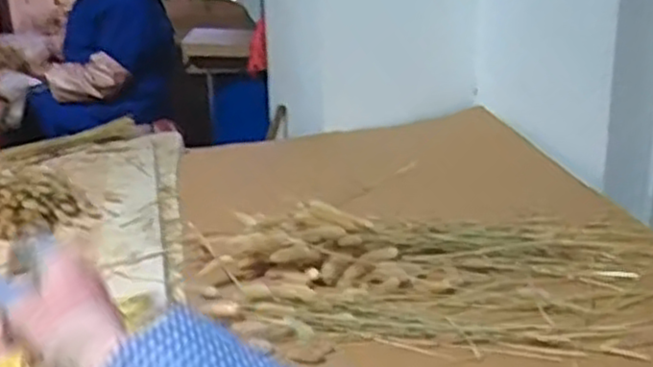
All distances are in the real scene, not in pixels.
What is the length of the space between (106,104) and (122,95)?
58mm

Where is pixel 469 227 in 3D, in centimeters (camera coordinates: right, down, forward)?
(17.4, 5.2, 94.9)

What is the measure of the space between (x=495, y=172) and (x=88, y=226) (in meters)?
0.702

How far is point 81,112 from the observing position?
2.393 m

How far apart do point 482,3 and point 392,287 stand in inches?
33.92

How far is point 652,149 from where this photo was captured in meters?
1.211

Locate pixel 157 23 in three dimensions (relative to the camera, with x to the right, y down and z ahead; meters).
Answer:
(-0.565, -0.534, 2.423)

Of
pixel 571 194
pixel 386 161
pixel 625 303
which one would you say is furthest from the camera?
pixel 386 161

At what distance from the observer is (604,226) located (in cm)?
97.4

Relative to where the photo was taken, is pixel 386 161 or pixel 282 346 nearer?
pixel 282 346

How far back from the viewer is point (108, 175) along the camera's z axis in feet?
5.213

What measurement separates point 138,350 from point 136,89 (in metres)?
2.054

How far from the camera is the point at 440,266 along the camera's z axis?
906 millimetres

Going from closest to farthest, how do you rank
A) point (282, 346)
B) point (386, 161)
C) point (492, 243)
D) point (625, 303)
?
point (282, 346), point (625, 303), point (492, 243), point (386, 161)

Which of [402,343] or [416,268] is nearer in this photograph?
[402,343]

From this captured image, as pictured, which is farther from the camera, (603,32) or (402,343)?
(603,32)

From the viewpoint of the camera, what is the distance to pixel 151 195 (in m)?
1.452

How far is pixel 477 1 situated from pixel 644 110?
471 millimetres

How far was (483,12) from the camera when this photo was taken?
60.83 inches

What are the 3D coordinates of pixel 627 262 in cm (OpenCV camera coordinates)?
(34.5, 8.9, 91.0)

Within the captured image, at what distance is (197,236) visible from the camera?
90.2 centimetres

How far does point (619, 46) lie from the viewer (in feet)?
3.921

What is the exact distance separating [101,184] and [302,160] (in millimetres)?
478
